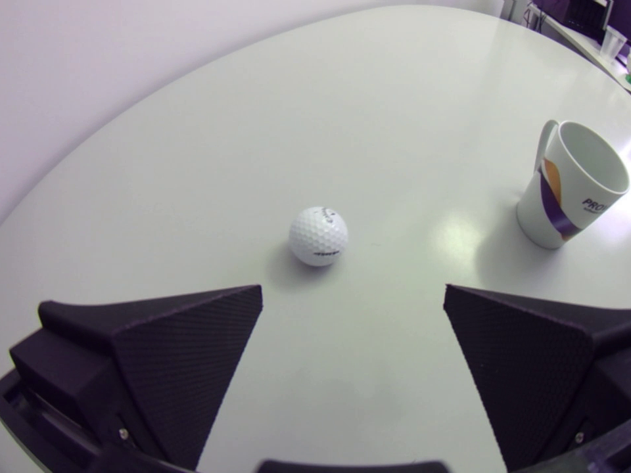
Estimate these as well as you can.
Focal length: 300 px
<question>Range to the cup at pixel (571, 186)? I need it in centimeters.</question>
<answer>18.0 cm</answer>
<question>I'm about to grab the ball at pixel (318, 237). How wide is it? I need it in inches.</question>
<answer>1.6 in</answer>
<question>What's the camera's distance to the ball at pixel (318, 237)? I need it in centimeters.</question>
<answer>19.9 cm</answer>
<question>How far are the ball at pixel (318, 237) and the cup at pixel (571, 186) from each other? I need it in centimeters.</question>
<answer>19.2 cm</answer>
